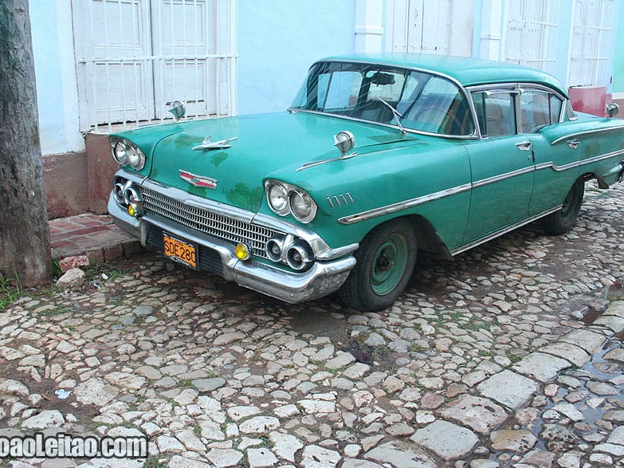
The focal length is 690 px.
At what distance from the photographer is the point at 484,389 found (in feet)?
11.4

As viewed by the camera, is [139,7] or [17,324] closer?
[17,324]

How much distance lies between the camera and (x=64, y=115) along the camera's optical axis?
586 cm

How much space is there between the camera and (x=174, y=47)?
21.7ft

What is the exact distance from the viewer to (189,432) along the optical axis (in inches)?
120

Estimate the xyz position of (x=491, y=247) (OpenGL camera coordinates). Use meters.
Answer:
(1.53, -0.12, -5.81)

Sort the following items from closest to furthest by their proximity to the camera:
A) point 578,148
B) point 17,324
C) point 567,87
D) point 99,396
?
point 99,396 < point 17,324 < point 578,148 < point 567,87

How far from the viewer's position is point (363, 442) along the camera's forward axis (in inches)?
120

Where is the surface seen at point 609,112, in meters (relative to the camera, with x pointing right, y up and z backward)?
(2.82, 1.15, -6.46)

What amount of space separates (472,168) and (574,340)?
1.29 meters

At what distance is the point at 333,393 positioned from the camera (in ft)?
11.2

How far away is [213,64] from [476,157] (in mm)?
3381

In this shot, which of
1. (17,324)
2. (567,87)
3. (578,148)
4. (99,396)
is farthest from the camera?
(567,87)

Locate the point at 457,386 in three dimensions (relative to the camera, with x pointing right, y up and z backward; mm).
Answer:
(752, -785, -3523)

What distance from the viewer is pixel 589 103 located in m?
13.1

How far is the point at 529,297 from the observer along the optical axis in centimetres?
475

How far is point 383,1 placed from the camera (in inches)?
338

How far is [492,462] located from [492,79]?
3055mm

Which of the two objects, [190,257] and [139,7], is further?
[139,7]

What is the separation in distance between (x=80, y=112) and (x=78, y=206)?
0.82 meters

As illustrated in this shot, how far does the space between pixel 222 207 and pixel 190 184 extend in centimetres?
35

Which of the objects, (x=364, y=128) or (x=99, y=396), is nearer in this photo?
(x=99, y=396)

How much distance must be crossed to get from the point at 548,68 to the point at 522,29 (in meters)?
1.24
